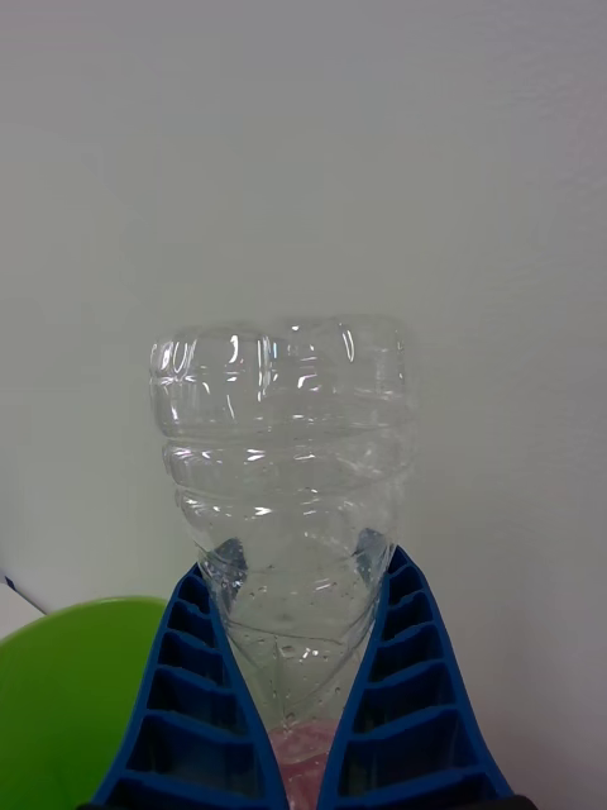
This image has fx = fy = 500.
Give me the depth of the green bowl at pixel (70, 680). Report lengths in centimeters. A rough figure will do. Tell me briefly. The camera is 34 centimetres from the green bowl at pixel (70, 680).
